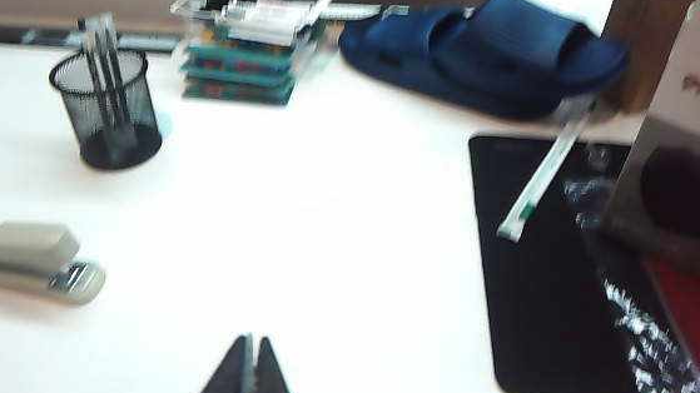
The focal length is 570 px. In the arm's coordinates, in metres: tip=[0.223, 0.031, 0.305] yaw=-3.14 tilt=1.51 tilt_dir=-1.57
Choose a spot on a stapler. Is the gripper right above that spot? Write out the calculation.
Stapler: pixel (9, 262)
Spot straight below the gripper: below the picture
Gap right in the picture ≈ -0.250 m
Gap up in the picture ≈ 0.258 m
Picture right, in the arm's axes = (cos(yaw), sin(yaw)) = (cos(-3.14), sin(-3.14)) = (-1.000, -0.002)
Picture up, in the arm's axes = (-sin(yaw), cos(yaw)) = (0.002, -1.000)
Move = gap right × picture right + gap up × picture up = -0.250 × (-1.000, -0.002) + 0.258 × (0.002, -1.000) = (0.251, -0.258) m
New position = tip + move = (0.223, 0.031) + (0.251, -0.258) = (0.474, -0.227) m
Distance to move = √(0.251² + (-0.258)²) = 0.360 m
Lined up (within 0.02 m)? 0.360 ≥ 0.02, so no
